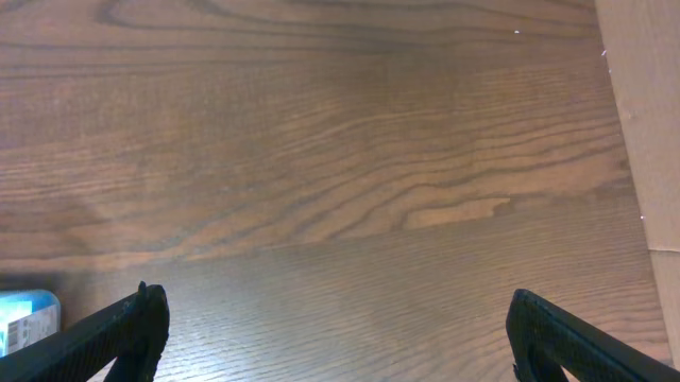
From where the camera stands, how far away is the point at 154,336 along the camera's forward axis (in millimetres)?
89

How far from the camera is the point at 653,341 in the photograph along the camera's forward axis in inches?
14.42

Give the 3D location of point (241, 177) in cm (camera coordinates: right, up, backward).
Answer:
(-9.5, 1.2, -34.4)

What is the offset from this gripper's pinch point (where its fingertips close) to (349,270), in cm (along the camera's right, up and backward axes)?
(1.2, -4.6, -25.0)

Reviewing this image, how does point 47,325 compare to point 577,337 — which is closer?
point 577,337

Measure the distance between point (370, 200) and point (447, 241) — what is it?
3.61 inches

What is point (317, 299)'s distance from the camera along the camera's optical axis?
1.110 feet

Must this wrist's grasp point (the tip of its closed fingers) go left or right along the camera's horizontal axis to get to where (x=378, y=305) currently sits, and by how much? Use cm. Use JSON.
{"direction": "right", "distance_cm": 4.2}

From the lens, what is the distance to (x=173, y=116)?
344 mm

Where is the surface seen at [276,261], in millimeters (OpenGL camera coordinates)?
(-59, -71, -339)

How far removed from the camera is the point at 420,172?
0.362 meters

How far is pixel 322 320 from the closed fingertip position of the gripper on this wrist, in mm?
260

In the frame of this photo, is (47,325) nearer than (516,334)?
No

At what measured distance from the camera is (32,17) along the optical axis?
0.340 m

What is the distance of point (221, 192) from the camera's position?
341 mm

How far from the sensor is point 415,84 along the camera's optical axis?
1.222 ft

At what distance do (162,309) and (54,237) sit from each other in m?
0.317

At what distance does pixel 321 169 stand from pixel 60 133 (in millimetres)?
257

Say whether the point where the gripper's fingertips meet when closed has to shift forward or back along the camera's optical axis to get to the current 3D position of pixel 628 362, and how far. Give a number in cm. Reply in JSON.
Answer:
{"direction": "back", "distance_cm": 3.6}

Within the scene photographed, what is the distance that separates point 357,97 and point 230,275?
22.2 cm

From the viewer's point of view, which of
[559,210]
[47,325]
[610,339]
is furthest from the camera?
[559,210]

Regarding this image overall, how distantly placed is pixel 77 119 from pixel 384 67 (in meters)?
0.314

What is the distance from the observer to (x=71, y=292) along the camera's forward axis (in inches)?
12.54

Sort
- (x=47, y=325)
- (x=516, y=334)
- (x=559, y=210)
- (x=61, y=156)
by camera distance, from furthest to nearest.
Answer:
(x=559, y=210) → (x=61, y=156) → (x=47, y=325) → (x=516, y=334)

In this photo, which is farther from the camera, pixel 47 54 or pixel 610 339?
pixel 47 54

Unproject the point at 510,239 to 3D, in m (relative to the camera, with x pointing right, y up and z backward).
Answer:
(0.184, -0.053, -0.364)

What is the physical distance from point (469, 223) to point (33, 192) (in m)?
0.430
